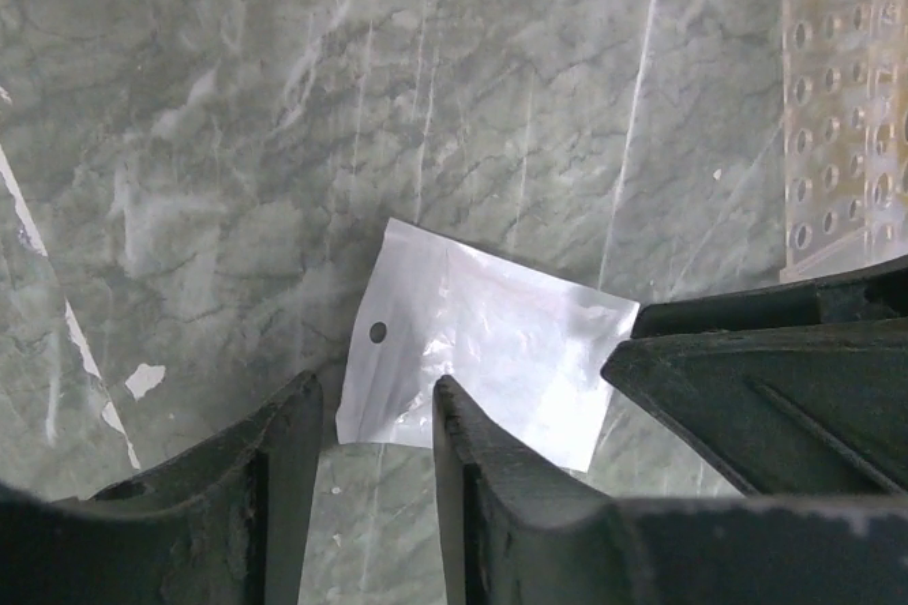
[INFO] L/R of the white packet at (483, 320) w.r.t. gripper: right
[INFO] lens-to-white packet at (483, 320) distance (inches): 6.8
